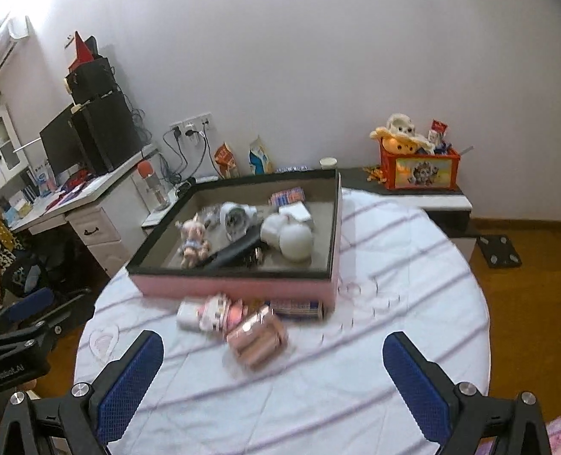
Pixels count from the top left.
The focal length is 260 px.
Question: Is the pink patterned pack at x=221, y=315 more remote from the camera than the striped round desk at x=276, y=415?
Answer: yes

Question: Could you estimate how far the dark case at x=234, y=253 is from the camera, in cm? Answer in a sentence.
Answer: The dark case at x=234, y=253 is at a depth of 35.1 cm.

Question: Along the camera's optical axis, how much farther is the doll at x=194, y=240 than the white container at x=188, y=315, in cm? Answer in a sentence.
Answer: The doll at x=194, y=240 sits deeper in the scene than the white container at x=188, y=315, by 9.4 cm.

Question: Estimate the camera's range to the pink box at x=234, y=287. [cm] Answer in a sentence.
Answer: Measured from the camera, the pink box at x=234, y=287 is 28.8 cm away.

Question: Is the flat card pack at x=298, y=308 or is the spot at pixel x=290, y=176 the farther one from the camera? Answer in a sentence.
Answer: Comparing the flat card pack at x=298, y=308 with the spot at pixel x=290, y=176, the object at greater depth is the spot at pixel x=290, y=176.

